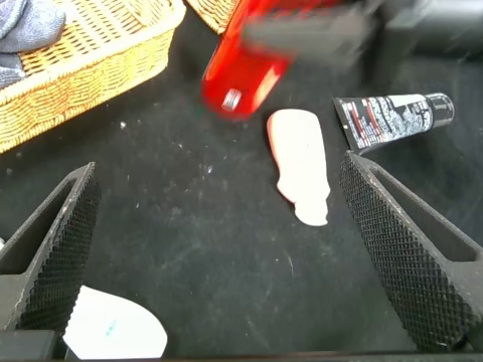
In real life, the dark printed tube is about 12.9 centimetres long.
